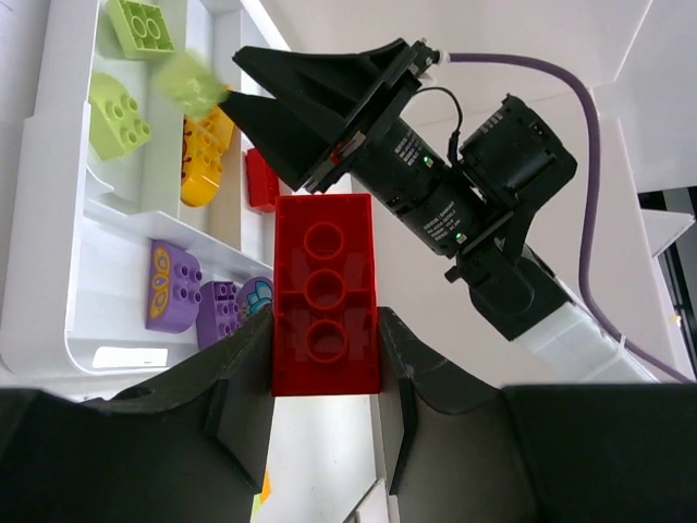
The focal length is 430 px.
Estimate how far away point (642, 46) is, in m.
0.726
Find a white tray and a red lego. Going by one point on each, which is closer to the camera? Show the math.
White tray: at (90, 213), depth ~ 25.1 cm
Red lego: at (325, 307), depth ~ 13.3 cm
Depths: 13.3 < 25.1
Answer: red lego
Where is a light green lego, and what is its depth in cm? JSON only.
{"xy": [138, 22], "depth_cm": 28.7}
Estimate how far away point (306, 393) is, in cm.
13.0
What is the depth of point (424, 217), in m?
0.320
